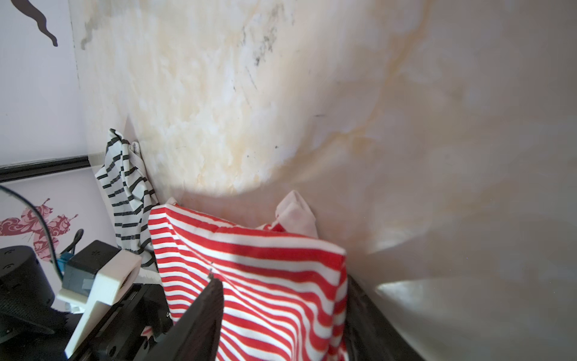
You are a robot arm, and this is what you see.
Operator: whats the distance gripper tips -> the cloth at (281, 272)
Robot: roughly 1.3 centimetres
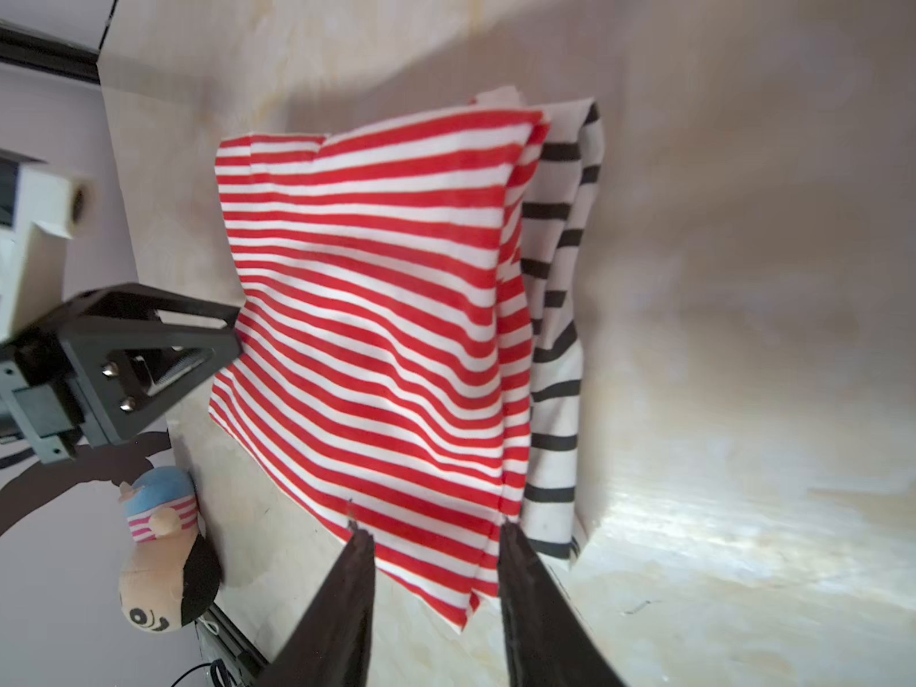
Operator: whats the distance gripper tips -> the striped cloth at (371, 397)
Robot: roughly 8.9 centimetres
